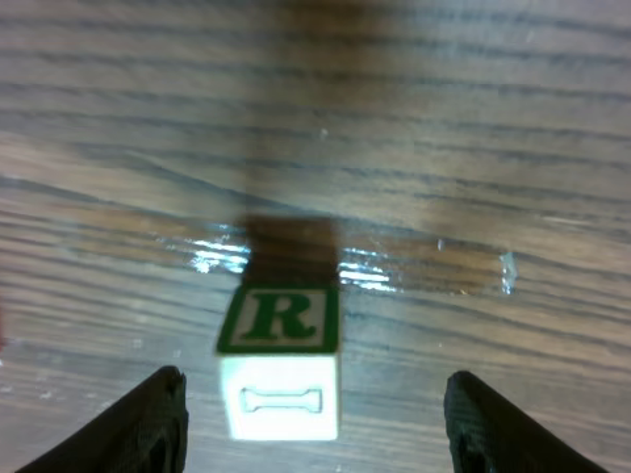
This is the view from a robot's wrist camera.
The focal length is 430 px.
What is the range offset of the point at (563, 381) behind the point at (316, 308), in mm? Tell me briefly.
Close to 23 mm.
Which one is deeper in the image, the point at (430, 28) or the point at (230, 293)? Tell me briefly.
My answer is the point at (230, 293).
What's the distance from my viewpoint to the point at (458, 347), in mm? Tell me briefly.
About 133 mm from the camera.
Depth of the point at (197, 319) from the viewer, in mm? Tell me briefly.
Its depth is about 134 mm.
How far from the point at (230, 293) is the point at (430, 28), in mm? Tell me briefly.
They're about 88 mm apart.
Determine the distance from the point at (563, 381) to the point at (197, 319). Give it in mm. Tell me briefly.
Close to 121 mm.
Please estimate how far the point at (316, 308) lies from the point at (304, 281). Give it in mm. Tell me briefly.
They're about 12 mm apart.
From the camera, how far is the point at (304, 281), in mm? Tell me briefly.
It's about 125 mm away.
